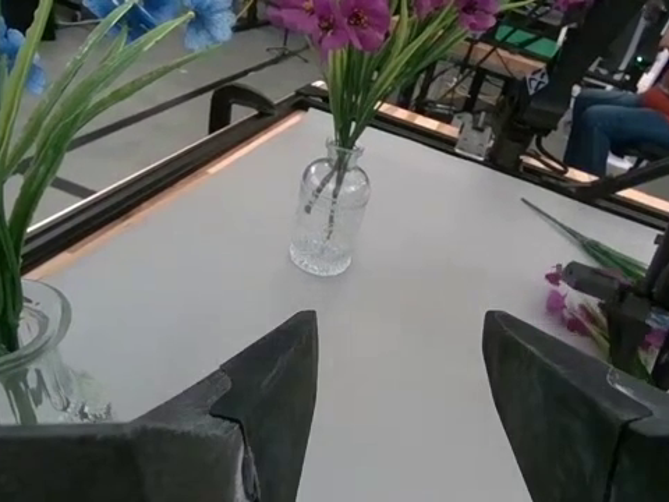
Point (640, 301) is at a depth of 37.4 centimeters.
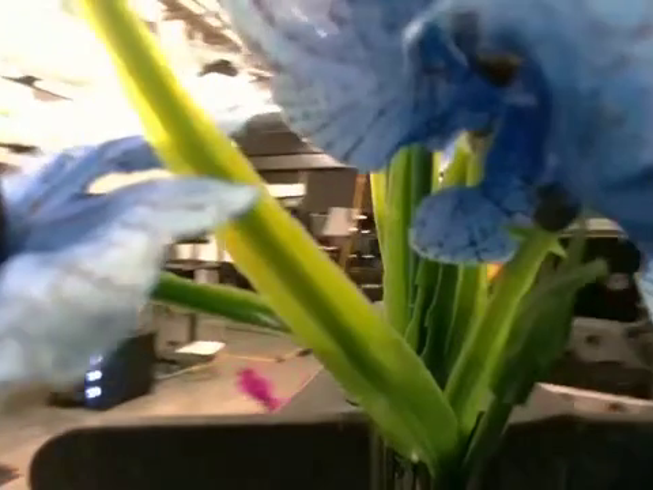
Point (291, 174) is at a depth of 543.1 centimeters.
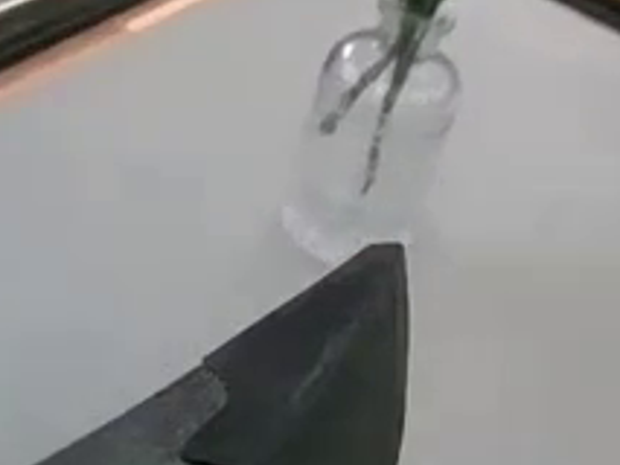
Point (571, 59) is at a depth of 70.0 centimeters.
